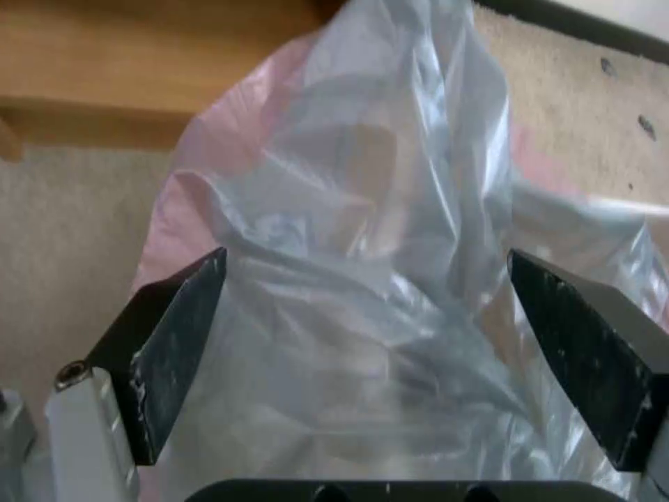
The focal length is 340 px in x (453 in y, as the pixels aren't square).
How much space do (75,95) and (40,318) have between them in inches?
5.92

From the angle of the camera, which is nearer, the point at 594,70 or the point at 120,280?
the point at 120,280

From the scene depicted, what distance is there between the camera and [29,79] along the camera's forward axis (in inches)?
11.27

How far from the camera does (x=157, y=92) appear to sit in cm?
32.8

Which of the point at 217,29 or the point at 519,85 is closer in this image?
the point at 217,29

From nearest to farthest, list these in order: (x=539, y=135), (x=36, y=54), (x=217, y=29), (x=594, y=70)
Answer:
(x=36, y=54) < (x=217, y=29) < (x=539, y=135) < (x=594, y=70)

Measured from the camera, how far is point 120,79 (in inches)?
12.49

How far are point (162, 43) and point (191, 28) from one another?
0.035m

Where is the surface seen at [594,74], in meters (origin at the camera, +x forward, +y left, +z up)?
(0.896, -0.679, 0.347)

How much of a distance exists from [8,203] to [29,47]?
0.355 feet

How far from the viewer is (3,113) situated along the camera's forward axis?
0.296m

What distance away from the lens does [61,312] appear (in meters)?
0.301

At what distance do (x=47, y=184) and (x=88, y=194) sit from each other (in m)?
0.036

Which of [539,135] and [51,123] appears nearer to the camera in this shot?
[51,123]

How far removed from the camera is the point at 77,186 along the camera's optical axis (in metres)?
0.336

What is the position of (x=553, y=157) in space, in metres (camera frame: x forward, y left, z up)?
(0.695, -0.443, 0.143)

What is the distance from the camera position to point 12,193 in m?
0.316

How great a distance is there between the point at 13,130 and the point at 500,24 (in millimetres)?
879

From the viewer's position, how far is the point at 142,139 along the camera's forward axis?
1.170 feet

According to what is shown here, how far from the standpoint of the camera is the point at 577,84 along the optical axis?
2.760 feet

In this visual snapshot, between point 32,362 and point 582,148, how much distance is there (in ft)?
3.156

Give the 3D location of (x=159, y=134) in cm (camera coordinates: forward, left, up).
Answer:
(35.6, 18.6, 9.1)

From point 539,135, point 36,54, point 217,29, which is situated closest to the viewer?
point 36,54
